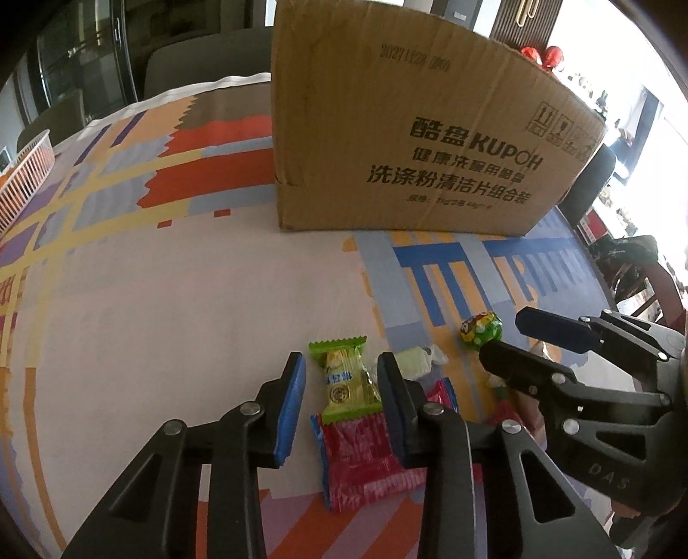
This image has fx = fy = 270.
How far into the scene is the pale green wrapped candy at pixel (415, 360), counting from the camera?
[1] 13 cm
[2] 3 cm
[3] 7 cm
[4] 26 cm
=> [1] 13 cm
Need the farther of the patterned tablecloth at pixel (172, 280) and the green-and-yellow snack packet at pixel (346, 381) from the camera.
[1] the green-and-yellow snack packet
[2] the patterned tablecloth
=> [2] the patterned tablecloth
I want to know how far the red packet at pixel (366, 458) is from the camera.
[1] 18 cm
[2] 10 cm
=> [2] 10 cm
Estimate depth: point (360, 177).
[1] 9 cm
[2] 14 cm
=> [2] 14 cm
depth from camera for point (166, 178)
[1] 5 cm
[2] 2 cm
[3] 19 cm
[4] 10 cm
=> [3] 19 cm
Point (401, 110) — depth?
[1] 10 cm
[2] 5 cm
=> [1] 10 cm
